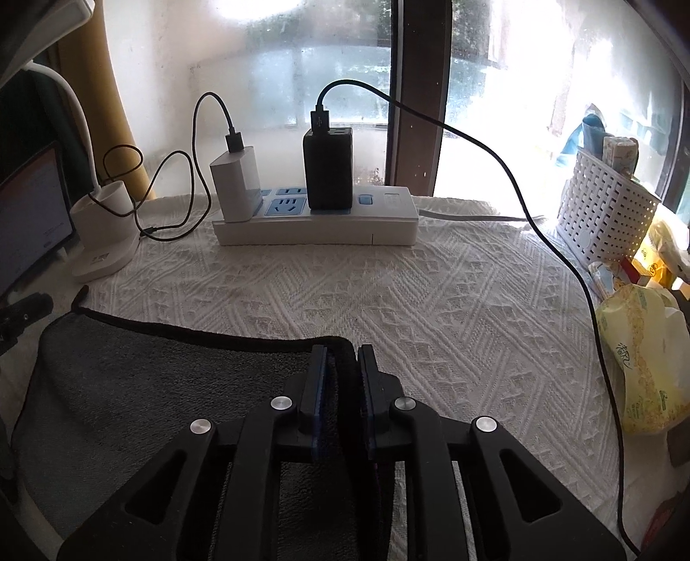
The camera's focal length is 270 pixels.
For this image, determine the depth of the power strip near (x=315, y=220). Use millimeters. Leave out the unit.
219

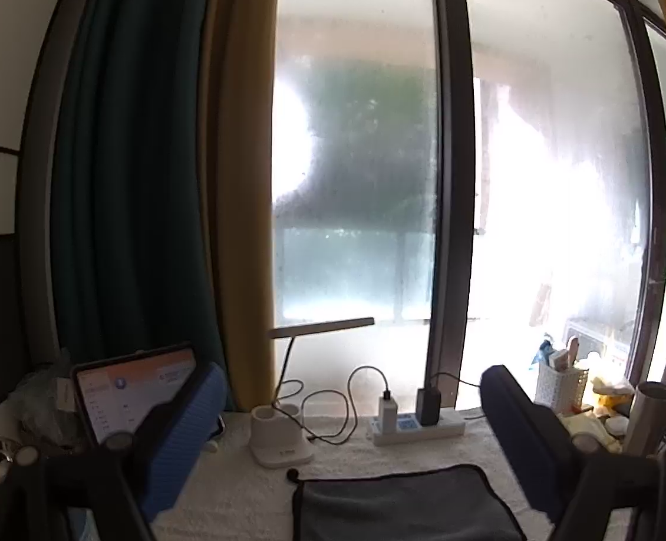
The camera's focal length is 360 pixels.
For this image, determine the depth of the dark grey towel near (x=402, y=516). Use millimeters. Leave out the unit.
410

